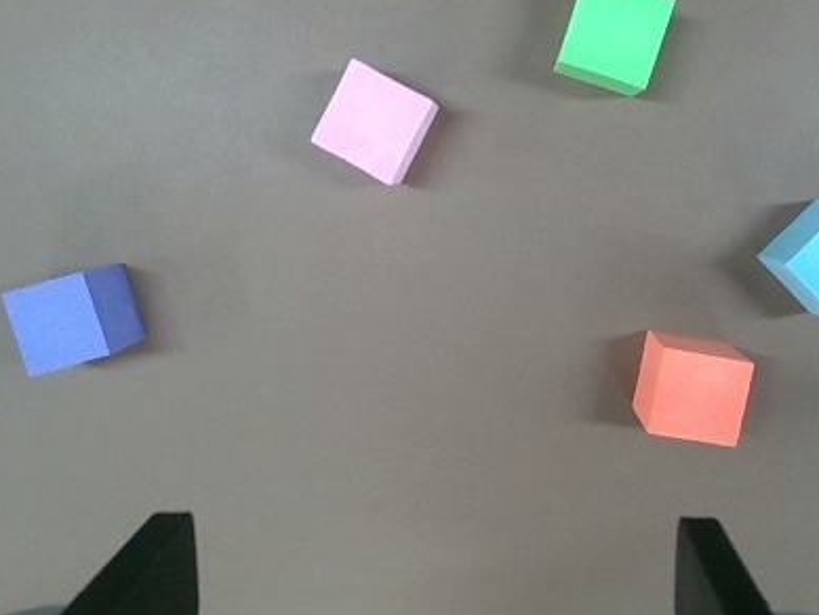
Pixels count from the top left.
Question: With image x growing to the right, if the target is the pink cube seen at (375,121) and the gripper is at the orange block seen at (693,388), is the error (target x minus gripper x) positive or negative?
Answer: Negative.

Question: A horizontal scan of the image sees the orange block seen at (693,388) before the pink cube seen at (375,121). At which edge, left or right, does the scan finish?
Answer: Left.

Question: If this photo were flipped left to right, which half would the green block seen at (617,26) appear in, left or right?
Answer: Left.

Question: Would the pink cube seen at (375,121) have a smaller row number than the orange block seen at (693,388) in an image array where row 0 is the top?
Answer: Yes.

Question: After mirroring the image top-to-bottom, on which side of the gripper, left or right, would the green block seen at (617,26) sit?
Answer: Right.

